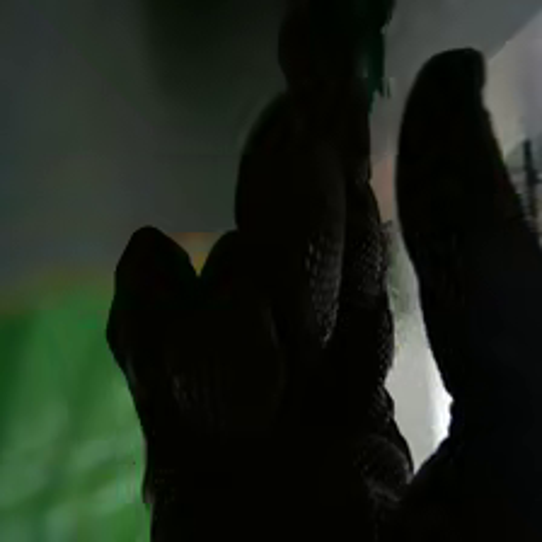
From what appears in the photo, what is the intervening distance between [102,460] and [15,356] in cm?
38.7

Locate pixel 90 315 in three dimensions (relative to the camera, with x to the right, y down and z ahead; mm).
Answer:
(-757, 109, 1122)

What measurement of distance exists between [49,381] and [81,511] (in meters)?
0.316

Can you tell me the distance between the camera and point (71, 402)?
3.559 feet

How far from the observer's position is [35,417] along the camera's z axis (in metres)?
1.041

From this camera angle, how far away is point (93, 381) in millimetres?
1116

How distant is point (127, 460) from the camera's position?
1140 millimetres

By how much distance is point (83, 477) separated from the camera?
3.549ft

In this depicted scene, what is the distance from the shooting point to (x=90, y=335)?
1.120m

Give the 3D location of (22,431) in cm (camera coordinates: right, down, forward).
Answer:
(-94.7, 34.6, 102.5)

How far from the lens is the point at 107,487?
1.108m

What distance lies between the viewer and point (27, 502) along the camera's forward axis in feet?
3.331

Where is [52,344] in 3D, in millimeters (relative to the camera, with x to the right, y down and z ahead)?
(-878, 169, 1072)

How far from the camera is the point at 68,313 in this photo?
1.096 meters

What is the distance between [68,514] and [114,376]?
324 millimetres
